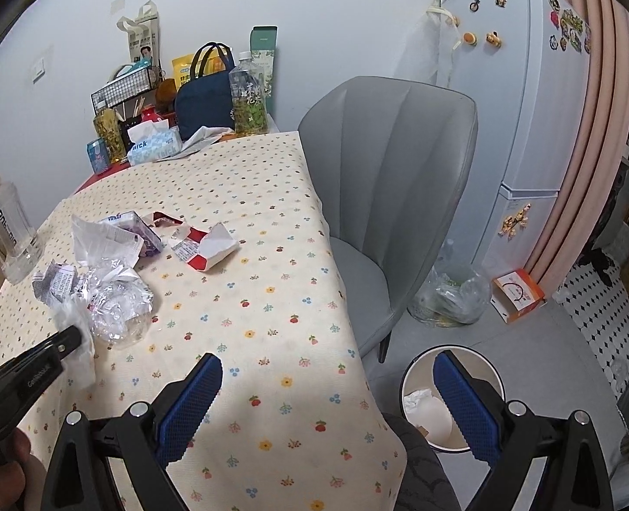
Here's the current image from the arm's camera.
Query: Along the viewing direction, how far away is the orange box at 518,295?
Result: ~971 mm
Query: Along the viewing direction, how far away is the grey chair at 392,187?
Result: ~583 mm
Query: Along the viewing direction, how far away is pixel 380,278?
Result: ~644 mm
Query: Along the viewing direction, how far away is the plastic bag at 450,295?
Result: ~911 mm
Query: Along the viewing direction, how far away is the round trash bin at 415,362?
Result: ~494 mm
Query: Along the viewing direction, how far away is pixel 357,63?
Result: ~879 mm
